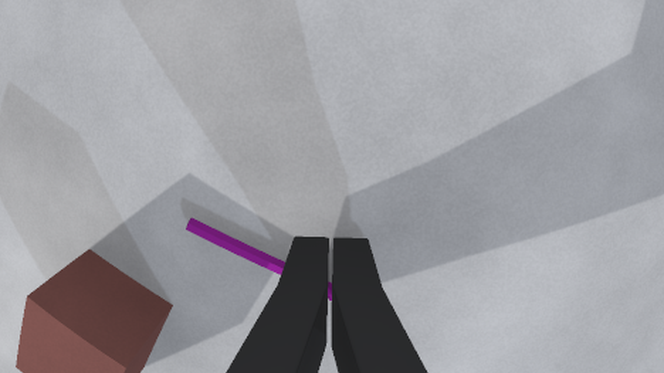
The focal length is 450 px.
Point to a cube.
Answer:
(90, 335)

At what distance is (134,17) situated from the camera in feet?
0.34

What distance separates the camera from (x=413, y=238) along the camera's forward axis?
0.370 feet

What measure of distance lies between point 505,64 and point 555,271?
0.06m

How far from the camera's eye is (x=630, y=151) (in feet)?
0.33

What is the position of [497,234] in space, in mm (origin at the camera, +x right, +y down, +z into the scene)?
(43, 13, 111)

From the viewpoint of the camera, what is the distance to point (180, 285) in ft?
0.41

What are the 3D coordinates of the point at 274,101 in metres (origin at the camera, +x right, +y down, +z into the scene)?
(-0.014, -0.020, 0.106)

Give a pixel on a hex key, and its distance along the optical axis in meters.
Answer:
[240, 248], 0.114 meters

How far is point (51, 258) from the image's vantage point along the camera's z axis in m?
0.13

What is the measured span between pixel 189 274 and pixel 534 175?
0.317ft

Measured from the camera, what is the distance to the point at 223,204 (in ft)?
0.38

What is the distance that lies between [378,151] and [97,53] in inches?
3.12

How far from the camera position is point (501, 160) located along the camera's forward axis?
105 mm

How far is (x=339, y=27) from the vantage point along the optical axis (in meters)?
0.10
